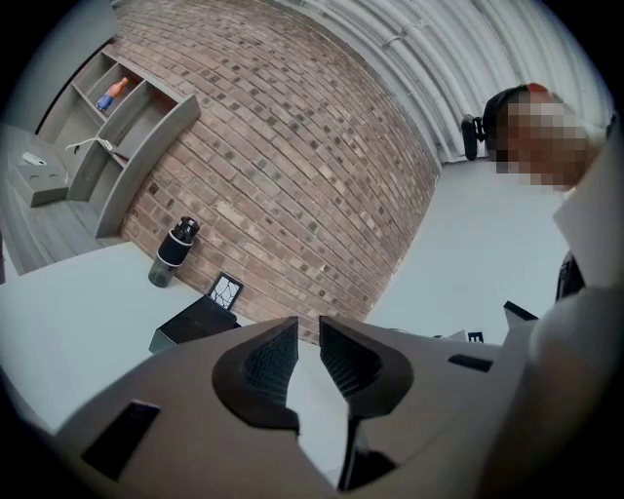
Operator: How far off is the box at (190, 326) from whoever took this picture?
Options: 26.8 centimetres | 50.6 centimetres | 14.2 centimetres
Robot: 26.8 centimetres
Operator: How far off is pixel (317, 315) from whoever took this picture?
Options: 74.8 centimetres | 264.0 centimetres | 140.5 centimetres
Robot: 74.8 centimetres
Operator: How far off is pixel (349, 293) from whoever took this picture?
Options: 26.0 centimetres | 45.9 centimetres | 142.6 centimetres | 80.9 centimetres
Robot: 80.9 centimetres
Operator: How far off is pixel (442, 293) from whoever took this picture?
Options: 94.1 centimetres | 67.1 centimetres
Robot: 67.1 centimetres
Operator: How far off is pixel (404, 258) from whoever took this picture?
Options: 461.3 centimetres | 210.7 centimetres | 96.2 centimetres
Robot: 96.2 centimetres
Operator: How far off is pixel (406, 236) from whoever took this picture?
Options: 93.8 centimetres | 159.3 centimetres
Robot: 93.8 centimetres
